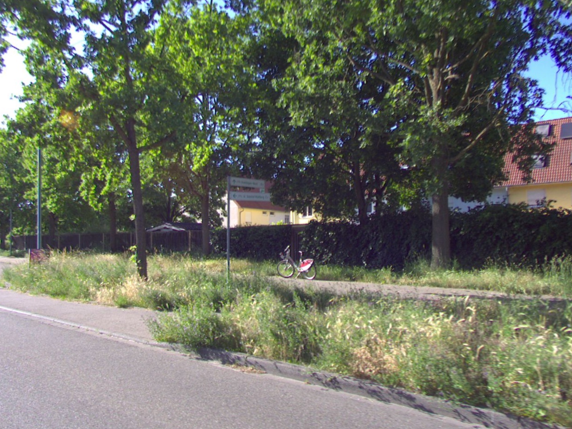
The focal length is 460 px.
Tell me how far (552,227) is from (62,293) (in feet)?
51.1

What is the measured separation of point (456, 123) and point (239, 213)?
4508 cm

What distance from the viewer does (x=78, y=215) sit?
119ft

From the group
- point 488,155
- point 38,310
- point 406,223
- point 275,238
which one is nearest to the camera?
point 38,310

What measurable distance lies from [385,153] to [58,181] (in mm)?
19140

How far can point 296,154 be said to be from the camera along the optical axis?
18.7 m

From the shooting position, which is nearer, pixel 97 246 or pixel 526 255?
pixel 526 255

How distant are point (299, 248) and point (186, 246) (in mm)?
8744

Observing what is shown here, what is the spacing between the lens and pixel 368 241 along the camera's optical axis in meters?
20.8

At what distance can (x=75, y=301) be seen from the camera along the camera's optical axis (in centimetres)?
1157

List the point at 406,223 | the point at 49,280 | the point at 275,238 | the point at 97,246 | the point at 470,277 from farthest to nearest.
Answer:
the point at 97,246 → the point at 275,238 → the point at 406,223 → the point at 470,277 → the point at 49,280

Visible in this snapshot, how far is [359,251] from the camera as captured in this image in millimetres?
20951

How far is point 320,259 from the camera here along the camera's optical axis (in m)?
21.9

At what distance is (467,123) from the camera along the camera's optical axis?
12214mm

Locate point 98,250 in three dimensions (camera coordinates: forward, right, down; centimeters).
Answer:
(3457, -1448, 270)

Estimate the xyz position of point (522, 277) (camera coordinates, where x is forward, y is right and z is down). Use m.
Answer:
(13.15, 6.39, 1.69)

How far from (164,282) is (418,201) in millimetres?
15777

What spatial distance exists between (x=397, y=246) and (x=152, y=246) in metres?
17.8

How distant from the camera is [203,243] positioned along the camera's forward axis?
75.3ft

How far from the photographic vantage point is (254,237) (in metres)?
24.6

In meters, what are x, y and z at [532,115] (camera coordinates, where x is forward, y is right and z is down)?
(14.07, 7.05, -2.75)

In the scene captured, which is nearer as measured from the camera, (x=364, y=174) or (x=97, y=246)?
(x=364, y=174)

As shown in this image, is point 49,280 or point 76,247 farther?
point 76,247
